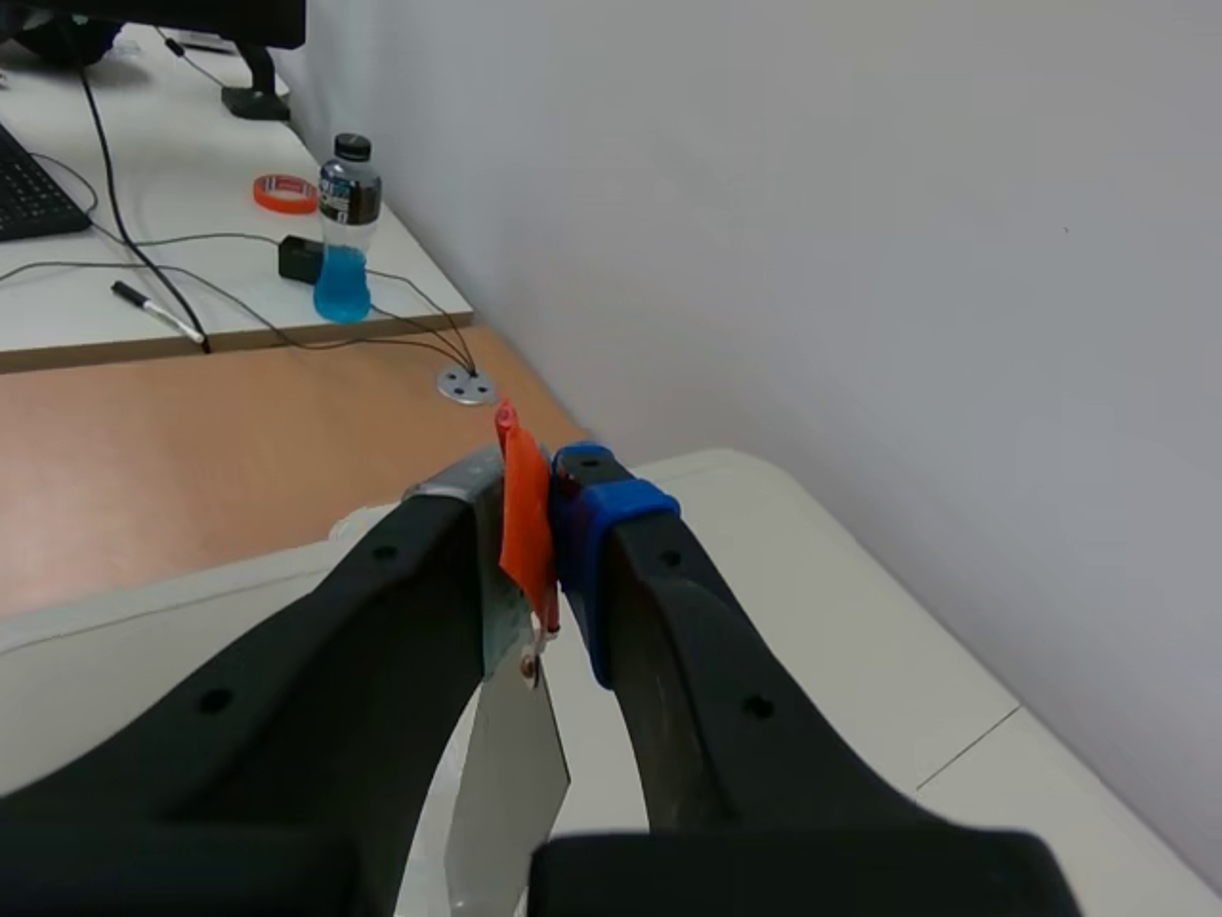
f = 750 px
Question: Down or up in the picture: which way must the metal plate at (x=461, y=386) go to end up at the bottle?
Answer: Up.

Question: Quick check: is the blue solution too wide for fingers that open to 9 cm? Answer yes or no.
Answer: No.

Question: Which 3D move takes the metal plate at (x=461, y=386) to the blue solution at (x=340, y=291), stated as camera left/right, up/down and forward/back distances?
Answer: Left by 15.1 cm, up by 11.9 cm, forward by 0.6 cm.

Question: If the camera stays put, does the bottle need to go right or left to end up horizontally centred?
Answer: Right.

